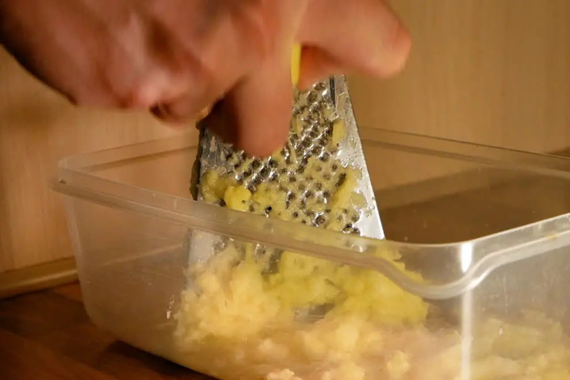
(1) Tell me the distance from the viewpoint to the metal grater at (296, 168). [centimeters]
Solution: 66.7
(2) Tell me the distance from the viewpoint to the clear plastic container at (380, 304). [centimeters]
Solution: 56.8
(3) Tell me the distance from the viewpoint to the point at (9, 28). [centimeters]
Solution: 37.9
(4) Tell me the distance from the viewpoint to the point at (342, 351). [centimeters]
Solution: 54.2
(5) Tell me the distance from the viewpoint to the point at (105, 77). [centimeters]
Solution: 38.7
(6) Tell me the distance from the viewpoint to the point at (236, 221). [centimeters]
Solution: 56.6
